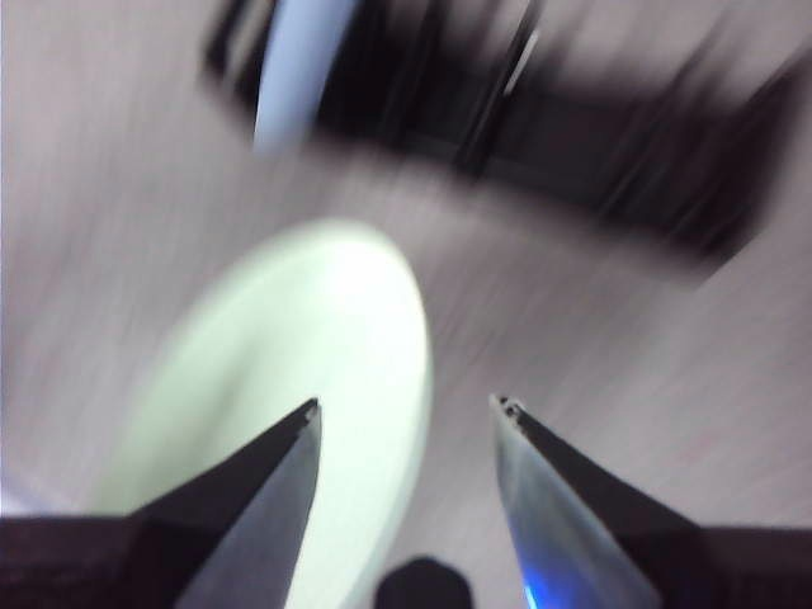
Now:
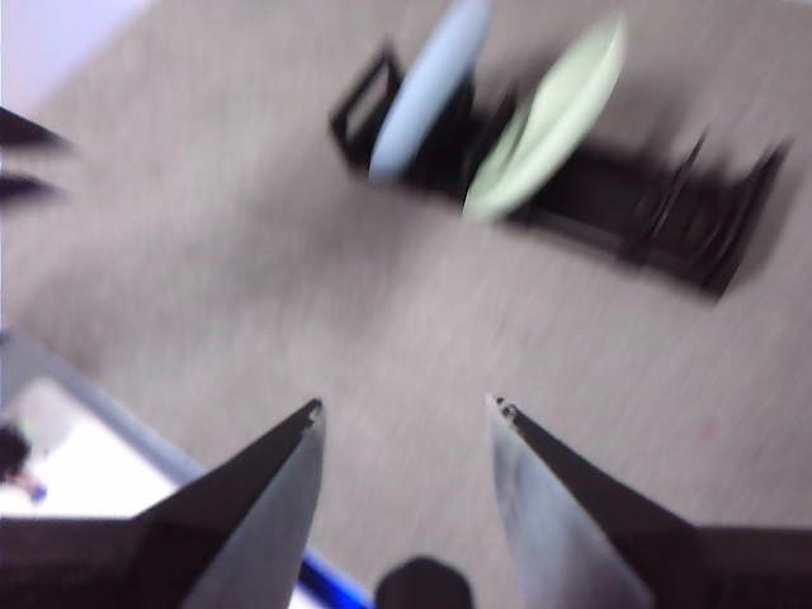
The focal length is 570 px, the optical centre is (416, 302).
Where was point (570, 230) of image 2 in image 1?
[534, 187]
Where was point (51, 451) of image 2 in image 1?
out of view
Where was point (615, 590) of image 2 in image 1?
on the gripper
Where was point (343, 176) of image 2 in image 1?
[239, 124]
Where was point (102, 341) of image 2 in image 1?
out of view
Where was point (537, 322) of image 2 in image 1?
[500, 310]
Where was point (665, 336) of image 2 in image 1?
[657, 318]
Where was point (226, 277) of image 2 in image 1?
[108, 275]
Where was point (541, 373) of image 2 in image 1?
[509, 376]
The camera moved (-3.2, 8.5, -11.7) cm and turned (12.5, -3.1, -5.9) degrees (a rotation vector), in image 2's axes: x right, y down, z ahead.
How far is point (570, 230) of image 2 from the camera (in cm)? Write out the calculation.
Match in image 1: (534, 187)
Lens distortion: small
Corrected for the turn = (534, 187) rotated by (-12.5, 3.1, 5.9) degrees = (569, 326)
Shift in y = 326 − 230 = 96 px
Pixels from centre = 326 − 302 = 24 px
Depth = (focal length × move down − pixels from centre × move ahead) / shift = (570 × 8.5 − 24 × (-11.7)) / 96 = (4845 − (-280.8)) / 96 = 5125.8 / 96 = 53.4 cm
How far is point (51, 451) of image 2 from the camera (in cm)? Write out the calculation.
Match in image 1: out of view, so can't triangulate
Estimated depth ≈ 56.2 cm
